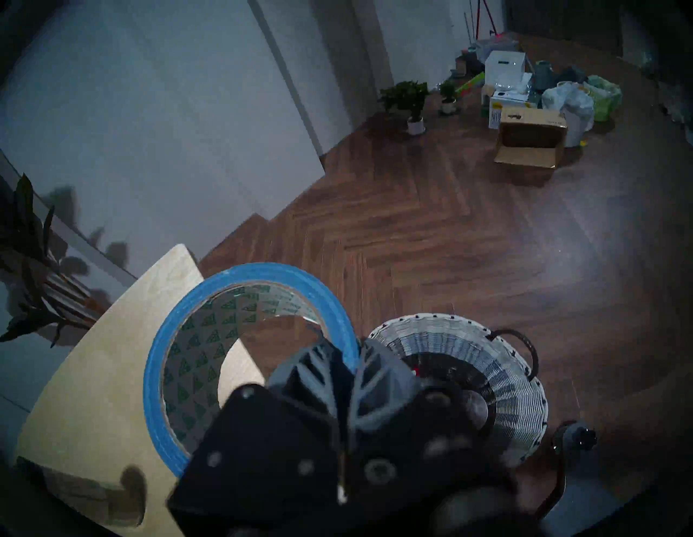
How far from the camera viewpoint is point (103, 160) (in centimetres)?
103.3

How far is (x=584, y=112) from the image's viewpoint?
100.6 cm

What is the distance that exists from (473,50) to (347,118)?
1457 mm

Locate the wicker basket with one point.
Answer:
[498,372]

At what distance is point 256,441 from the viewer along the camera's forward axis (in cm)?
5.7

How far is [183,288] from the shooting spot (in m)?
0.302

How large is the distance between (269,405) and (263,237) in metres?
1.555

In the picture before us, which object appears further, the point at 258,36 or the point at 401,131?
the point at 401,131

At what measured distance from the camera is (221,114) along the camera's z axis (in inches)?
45.57

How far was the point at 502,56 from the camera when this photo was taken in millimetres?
1397

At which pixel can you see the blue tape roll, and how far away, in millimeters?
(240,279), 122 millimeters

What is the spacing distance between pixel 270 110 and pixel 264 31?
47.6 centimetres

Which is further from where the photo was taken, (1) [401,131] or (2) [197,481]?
(1) [401,131]

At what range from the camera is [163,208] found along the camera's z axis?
1337mm

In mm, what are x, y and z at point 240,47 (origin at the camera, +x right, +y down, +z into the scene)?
(-475, -1025, 1053)

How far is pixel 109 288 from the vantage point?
114.5 centimetres

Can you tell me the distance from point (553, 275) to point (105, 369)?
1244 millimetres

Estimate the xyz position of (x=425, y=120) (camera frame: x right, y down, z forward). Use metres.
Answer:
(0.575, -1.027, 1.732)

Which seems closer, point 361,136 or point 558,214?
point 558,214
